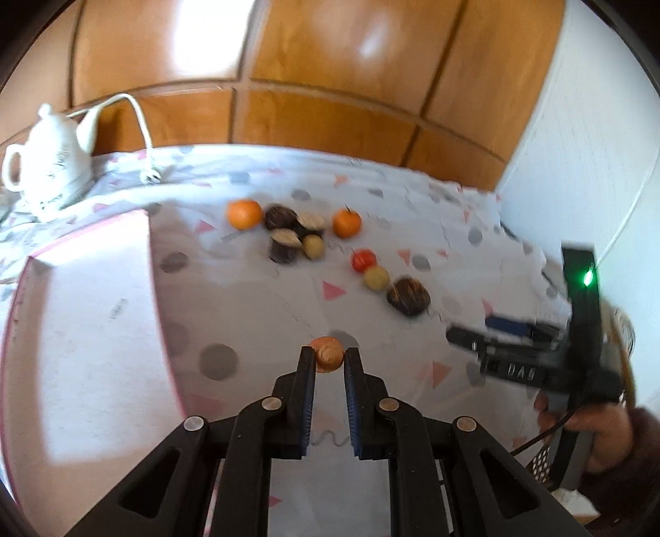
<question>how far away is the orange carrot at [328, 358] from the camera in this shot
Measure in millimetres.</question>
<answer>114 millimetres from the camera.</answer>
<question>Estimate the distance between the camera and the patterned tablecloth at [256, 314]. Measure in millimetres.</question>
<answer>Maybe 212 millimetres.</answer>
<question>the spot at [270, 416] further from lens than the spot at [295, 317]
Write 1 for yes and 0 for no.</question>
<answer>0</answer>
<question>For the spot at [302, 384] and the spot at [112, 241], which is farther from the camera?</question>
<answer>That's the spot at [112, 241].</answer>
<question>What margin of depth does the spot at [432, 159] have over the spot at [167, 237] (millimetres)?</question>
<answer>Around 299 millimetres, I think.</answer>
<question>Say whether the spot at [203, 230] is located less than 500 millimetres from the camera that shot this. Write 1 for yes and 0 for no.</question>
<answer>1</answer>
